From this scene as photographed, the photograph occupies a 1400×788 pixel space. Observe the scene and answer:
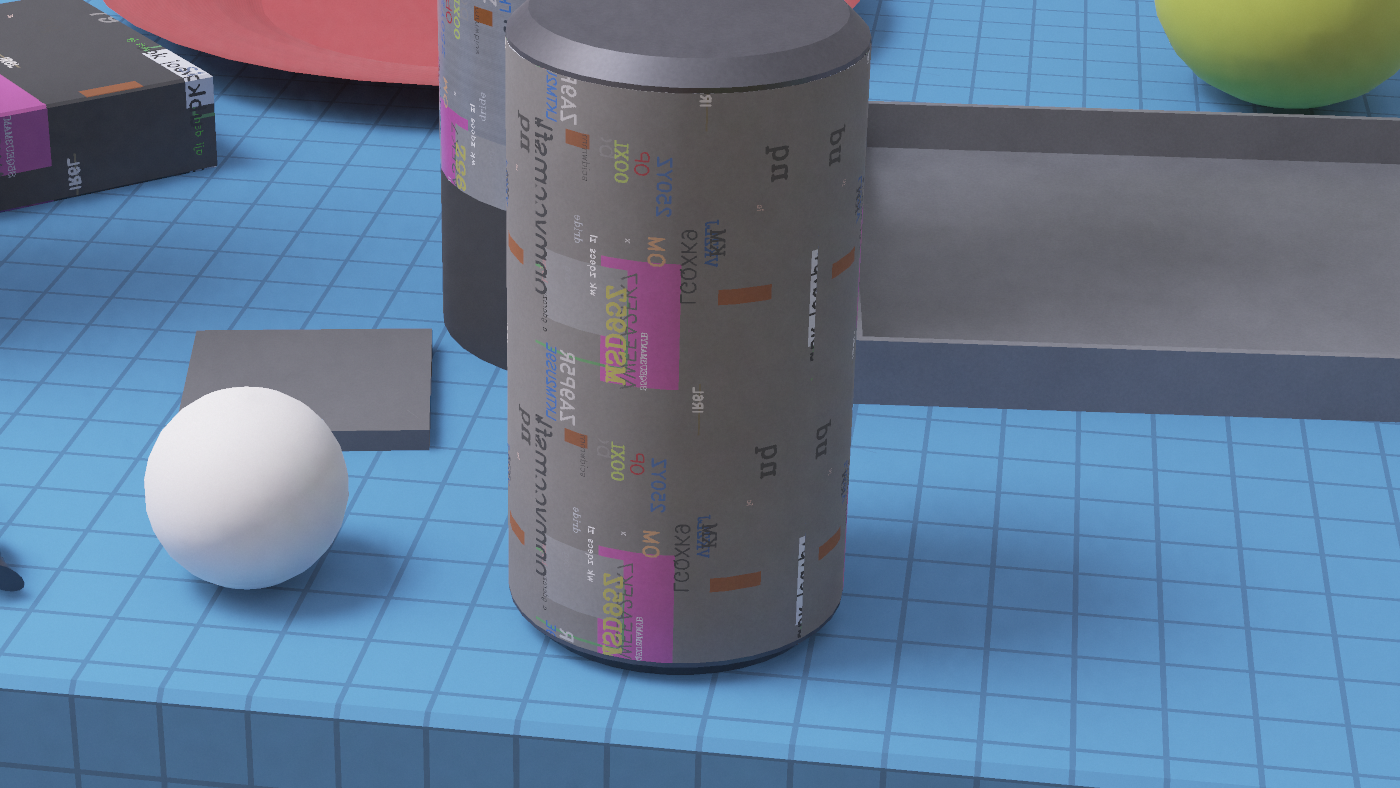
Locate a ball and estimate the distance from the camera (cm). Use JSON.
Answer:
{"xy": [246, 487], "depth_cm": 53.0}

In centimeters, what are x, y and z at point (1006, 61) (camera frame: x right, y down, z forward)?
(9.5, -10.4, 86.8)

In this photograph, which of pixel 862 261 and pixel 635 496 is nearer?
pixel 635 496

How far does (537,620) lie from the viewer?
533 mm

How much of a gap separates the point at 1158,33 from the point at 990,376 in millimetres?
297

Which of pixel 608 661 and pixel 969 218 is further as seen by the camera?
pixel 969 218

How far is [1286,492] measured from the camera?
603 mm

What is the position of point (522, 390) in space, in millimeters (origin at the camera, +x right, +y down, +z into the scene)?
(-33, -1, 517)

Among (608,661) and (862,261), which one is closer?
(608,661)

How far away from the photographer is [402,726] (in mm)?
513

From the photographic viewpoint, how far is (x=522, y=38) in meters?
0.492

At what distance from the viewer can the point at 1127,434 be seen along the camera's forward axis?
62.7 centimetres

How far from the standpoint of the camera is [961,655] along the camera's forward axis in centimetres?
53.7

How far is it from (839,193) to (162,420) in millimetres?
196

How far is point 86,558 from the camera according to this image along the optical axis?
56.3 cm

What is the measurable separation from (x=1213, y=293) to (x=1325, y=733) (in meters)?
0.201

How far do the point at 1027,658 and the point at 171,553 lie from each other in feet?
0.548

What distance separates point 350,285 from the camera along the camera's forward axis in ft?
2.278
